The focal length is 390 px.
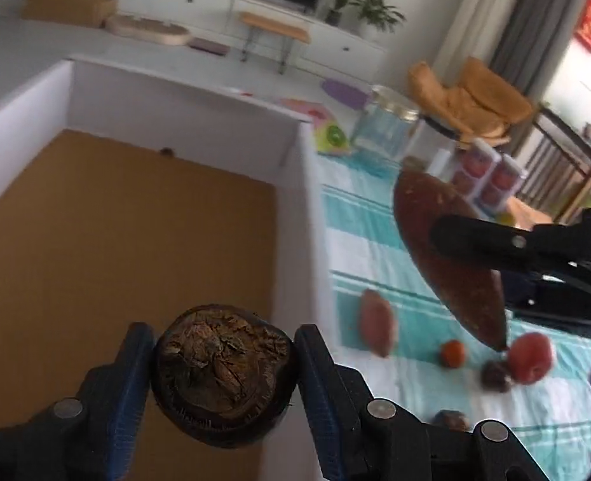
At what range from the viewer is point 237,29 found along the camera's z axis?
98.85 inches

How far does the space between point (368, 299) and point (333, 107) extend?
216.1 centimetres

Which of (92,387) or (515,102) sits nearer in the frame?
(92,387)

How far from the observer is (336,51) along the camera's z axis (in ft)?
8.715

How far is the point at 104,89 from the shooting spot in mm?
403

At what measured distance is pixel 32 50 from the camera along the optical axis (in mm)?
1680

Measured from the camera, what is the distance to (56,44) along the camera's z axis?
71.55 inches

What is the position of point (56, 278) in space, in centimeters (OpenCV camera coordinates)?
(-19.3, 3.2, 27.7)

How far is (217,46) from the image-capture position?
2.500 metres

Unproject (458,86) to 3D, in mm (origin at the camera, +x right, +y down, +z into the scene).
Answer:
(1165, -1030, 2404)

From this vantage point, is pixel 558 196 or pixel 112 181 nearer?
pixel 112 181

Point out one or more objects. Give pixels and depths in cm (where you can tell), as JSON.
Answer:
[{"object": "white box", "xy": [300, 218]}, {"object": "dark wrinkled fruit", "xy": [224, 383], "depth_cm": 9.6}]

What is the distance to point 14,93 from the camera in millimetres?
284

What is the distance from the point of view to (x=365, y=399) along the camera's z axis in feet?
0.282

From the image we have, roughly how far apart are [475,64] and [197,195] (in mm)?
2660

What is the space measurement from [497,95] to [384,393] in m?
2.537

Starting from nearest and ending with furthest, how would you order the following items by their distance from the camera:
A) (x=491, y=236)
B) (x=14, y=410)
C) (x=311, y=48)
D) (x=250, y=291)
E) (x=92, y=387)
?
(x=92, y=387)
(x=491, y=236)
(x=14, y=410)
(x=250, y=291)
(x=311, y=48)

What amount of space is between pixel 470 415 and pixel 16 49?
8.275 feet
